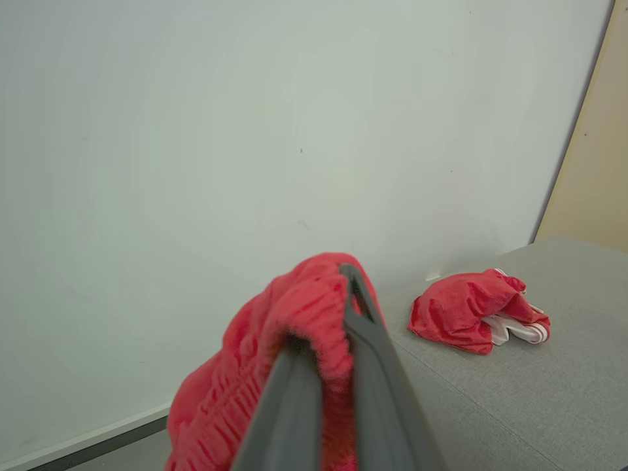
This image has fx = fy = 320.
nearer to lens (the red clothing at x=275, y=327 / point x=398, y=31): The red clothing at x=275, y=327.
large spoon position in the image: Not found.
